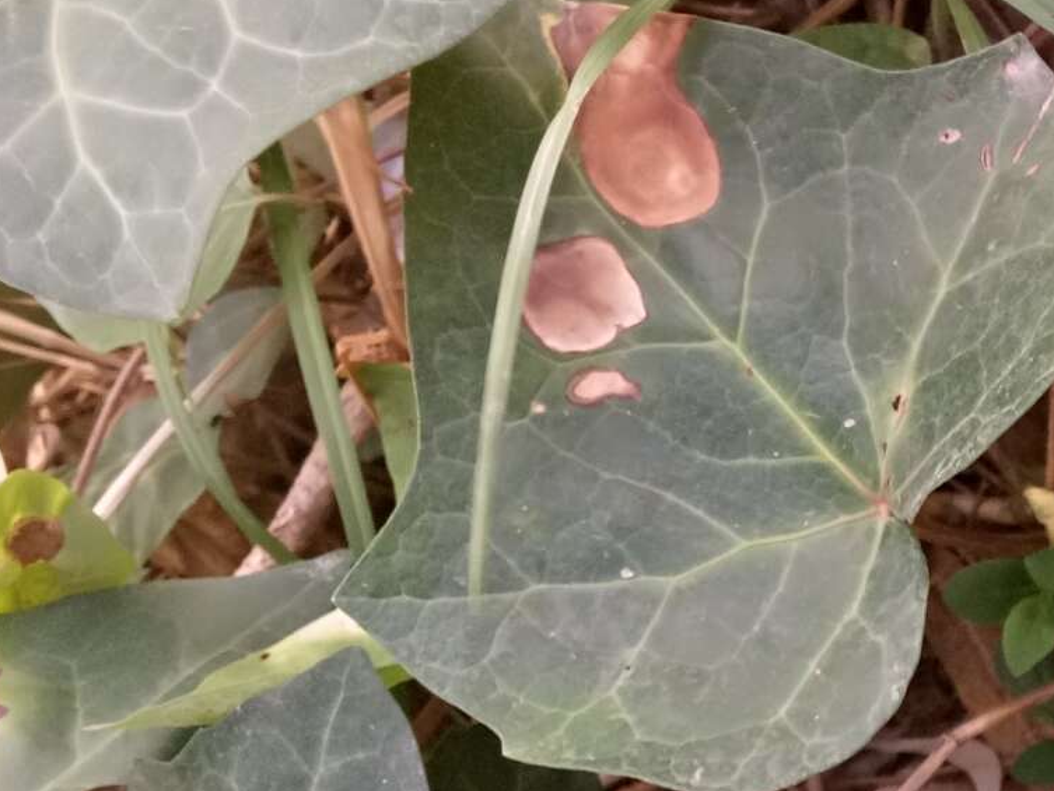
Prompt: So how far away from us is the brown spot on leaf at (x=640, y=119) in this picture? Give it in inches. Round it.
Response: Close to 8 in.

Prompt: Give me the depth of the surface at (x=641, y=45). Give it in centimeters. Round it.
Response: Somewhere near 21 cm.

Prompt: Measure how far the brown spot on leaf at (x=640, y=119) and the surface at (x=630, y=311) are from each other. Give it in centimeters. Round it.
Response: The distance is about 2 cm.

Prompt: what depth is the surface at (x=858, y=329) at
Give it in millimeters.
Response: The depth is 208 mm.

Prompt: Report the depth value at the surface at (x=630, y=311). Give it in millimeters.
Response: Close to 210 mm.

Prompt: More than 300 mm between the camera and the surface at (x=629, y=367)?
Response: no

